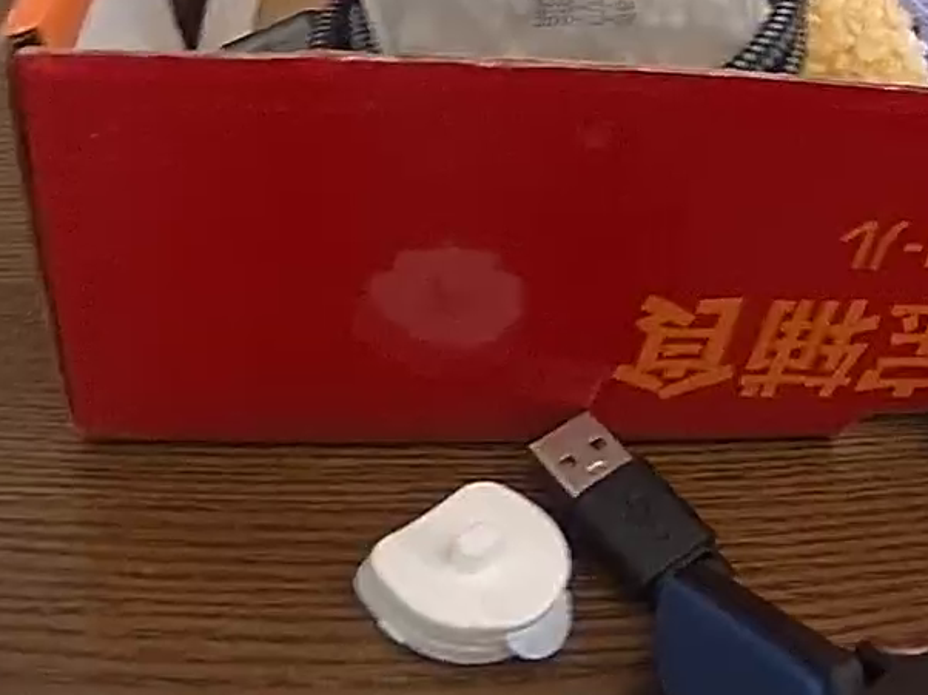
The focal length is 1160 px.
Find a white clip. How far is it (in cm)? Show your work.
Position in the image: (464, 595)
Edges: (397, 642), (563, 535)
Span in pixels = √((563 - 397)² + (642 - 535)²) = 197 px
True span ≈ 2.8 cm
Distance from the camera = focal length × true span / span in pixels = 1160 × 2.8 / 197 = 16.5 cm
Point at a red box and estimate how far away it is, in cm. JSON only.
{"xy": [706, 267], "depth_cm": 16.1}
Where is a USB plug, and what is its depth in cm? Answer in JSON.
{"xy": [623, 507], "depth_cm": 16.3}
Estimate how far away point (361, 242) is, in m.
0.161
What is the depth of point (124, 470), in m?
0.182
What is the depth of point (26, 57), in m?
0.144
